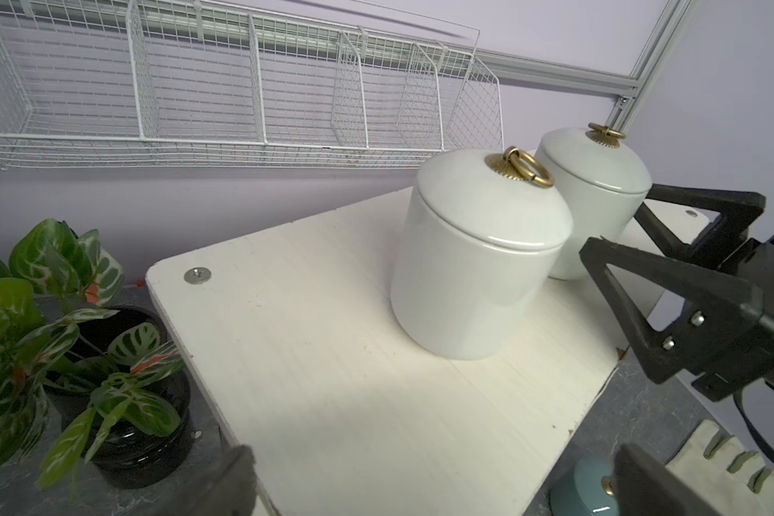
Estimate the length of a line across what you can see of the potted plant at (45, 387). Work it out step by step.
Real size ≈ 18.4 cm
Edge pixels: (45, 220), (45, 486)
Size in pixels = 486 − 220 = 266 px
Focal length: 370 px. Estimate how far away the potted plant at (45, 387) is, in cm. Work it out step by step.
Depth = focal length × real size / size in pixels = 370 × 18.4 / 266 = 25.6 cm
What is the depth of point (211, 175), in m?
0.551
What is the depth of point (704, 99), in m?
0.683
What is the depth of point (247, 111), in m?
0.511
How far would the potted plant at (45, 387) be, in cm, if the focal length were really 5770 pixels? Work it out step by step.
Depth = focal length × real size / size in pixels = 5770 × 18.4 / 266 = 399.1 cm
